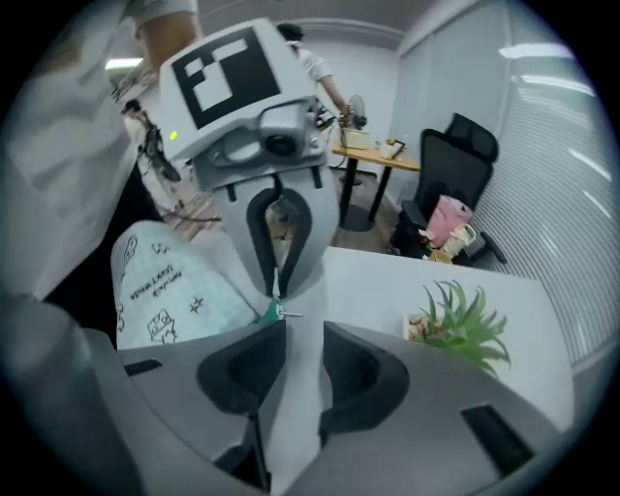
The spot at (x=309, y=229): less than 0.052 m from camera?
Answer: no
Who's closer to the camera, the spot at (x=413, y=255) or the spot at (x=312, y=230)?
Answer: the spot at (x=312, y=230)
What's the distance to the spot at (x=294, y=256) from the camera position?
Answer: approx. 0.127 m
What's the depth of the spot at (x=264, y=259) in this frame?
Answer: approx. 0.126 m
